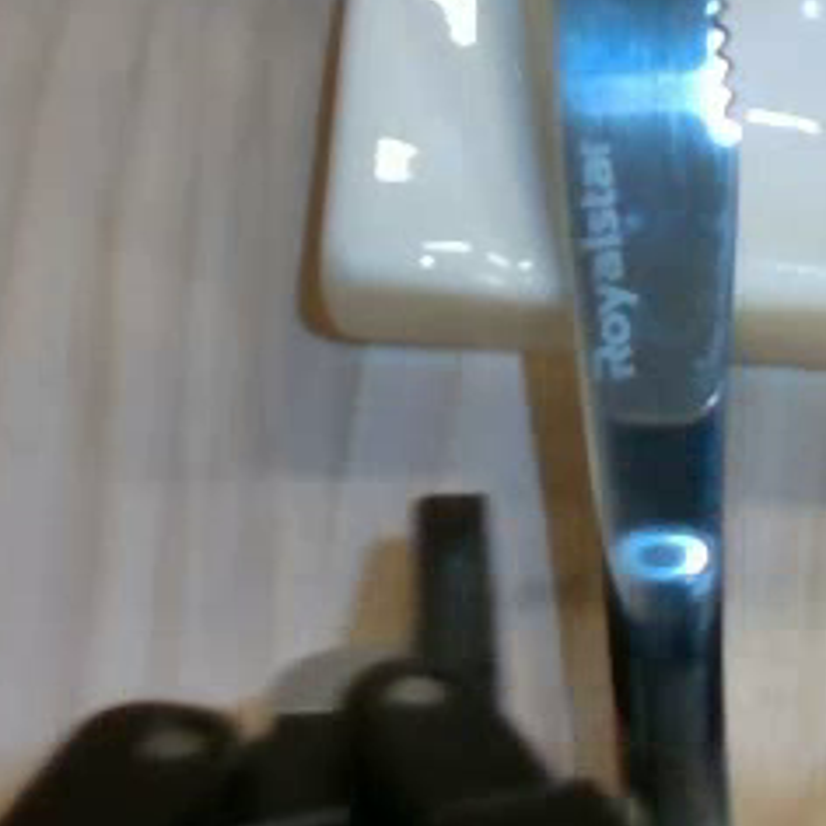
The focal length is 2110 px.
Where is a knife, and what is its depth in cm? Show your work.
Location: (642, 71)
Opposite edges: (562, 194), (733, 189)
Size in pixels = sqrt((733 - 562)^2 + (194 - 189)^2) = 171 px
True size: about 1.7 cm
Depth = focal length * true size / size in pixels = 2110 * 1.7 / 171 = 21.0 cm
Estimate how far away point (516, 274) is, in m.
0.22
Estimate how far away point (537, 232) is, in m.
0.22
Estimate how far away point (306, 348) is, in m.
0.24
